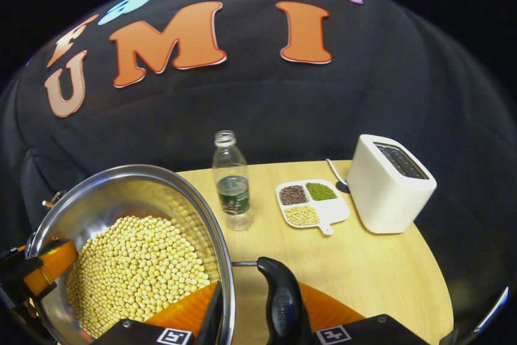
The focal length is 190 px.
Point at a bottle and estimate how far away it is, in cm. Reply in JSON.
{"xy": [229, 163], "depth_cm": 26.7}
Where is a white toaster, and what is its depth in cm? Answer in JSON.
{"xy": [391, 182], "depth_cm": 26.7}
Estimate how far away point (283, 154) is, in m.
0.628
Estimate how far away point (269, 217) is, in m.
0.404
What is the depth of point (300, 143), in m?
0.608
